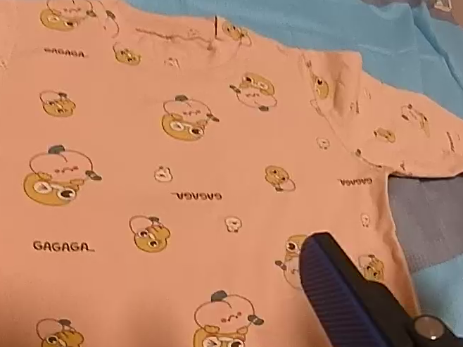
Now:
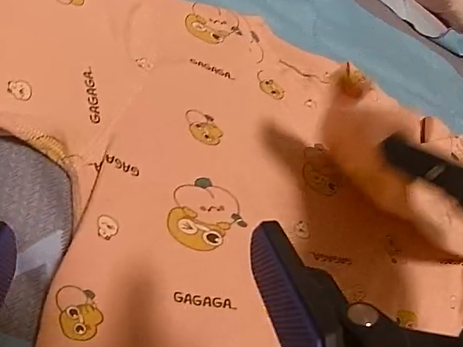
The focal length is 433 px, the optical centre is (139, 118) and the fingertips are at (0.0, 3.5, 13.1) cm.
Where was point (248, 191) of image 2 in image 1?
[101, 149]
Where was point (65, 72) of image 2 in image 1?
out of view
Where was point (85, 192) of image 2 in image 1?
out of view
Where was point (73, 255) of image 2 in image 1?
out of view
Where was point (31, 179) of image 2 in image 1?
out of view
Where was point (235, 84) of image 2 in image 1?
[88, 61]
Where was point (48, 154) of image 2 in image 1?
out of view
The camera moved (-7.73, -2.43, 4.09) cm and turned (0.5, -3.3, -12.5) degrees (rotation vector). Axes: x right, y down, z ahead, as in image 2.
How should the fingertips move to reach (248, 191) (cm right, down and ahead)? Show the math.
In image 1: (101, 149)
Lens distortion: small
Corrected for the turn = (101, 149) rotated by (-0.5, 3.3, 12.5) degrees = (120, 146)
Shift in x = 120 - 248 = -128 px
Pixels from centre = 120 - 139 = -19 px
Depth = (focal length * move right - pixels from centre * move ahead) / shift = (433 * (-7.73) - (-19) * 4.09) / (-128) = (-3347.09 - (-77.71)) / (-128) = -3269.38 / (-128) = 25.5 cm
Right of the camera ≈ 6.6 cm
Down from the camera ≈ 4.4 cm
From the fingertips = (right, down, depth) - fingertips = (6.6, 4.4, 25.5) - (0.0, 3.5, 13.1) = (6.6, 0.9, 12.4) cm
Would closing now pinch that exact spot? no
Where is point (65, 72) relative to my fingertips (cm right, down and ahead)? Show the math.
In image 1: out of view, so can't triangulate
Depth ≈ 24.3 cm
Right of the camera = (x - centre x) * depth / focal length = (65 - 139) * 24.3 / 433 = -4.2 cm
Down from the camera = (y - centre y) * depth / focal length = (72 - 118) * 24.3 / 433 = -2.6 cm
From the fingertips = (right, down, depth) - fingertips = (-4.2, -2.6, 24.3) - (0.0, 3.5, 13.1) = (-4.2, -6.1, 11.2) cm
Would closing now pinch that exact spot? no
